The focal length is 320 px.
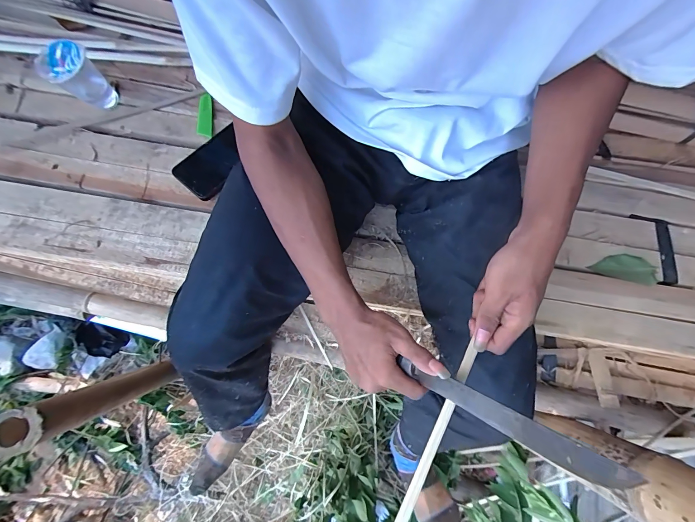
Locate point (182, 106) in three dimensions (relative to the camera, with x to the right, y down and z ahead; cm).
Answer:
(-29.0, -27.1, 57.0)

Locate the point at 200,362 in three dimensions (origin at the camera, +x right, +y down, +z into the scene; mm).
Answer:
(-177, 123, 393)

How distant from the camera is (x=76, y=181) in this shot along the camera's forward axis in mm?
515

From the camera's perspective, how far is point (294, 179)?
35.7 cm

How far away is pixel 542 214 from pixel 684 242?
0.46 metres

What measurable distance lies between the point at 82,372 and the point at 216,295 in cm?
113.9

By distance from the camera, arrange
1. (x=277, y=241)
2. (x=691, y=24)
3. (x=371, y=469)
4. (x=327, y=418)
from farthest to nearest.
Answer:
(x=327, y=418), (x=371, y=469), (x=277, y=241), (x=691, y=24)

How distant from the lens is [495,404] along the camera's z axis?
0.866 feet

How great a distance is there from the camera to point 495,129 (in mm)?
390

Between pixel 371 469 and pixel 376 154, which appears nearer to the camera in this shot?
pixel 376 154

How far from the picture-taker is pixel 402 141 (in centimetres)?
38.8

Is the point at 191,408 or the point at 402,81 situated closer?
the point at 402,81

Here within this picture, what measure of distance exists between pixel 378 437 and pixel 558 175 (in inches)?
38.61

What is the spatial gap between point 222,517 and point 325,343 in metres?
0.87

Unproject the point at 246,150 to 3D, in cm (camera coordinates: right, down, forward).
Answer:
(-11.1, -12.3, 35.9)

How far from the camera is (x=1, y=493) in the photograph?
963mm

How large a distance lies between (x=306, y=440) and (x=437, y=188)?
92.4cm

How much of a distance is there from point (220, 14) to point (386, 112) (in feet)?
0.62

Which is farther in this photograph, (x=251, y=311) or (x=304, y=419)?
(x=304, y=419)

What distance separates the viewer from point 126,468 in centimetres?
107.3

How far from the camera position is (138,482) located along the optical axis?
42.35 inches

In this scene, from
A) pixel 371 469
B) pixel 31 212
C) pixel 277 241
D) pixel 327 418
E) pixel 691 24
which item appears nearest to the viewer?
pixel 691 24

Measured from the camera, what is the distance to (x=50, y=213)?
0.48 metres
